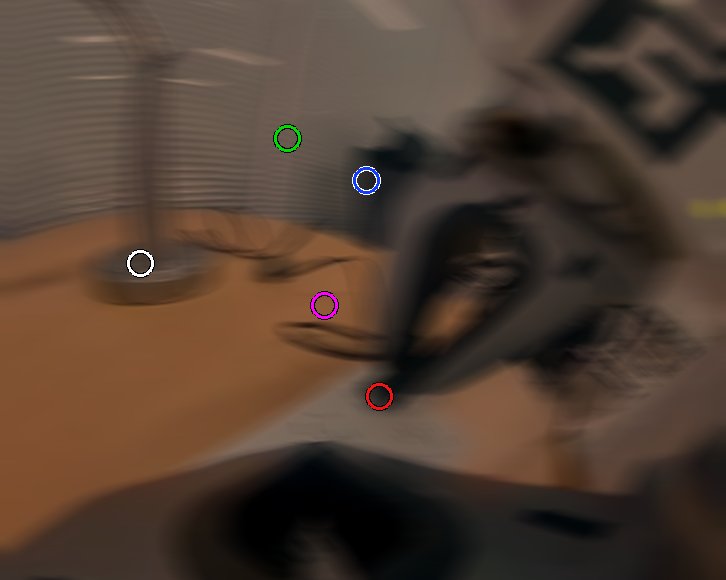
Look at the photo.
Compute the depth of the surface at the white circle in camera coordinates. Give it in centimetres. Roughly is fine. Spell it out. nineteen centimetres
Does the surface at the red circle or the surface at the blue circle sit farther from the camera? the surface at the blue circle
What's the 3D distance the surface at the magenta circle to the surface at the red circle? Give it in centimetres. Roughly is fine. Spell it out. seventeen centimetres
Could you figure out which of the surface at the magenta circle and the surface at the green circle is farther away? the surface at the green circle
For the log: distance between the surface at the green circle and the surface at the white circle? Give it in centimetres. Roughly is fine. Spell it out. seventy-six centimetres
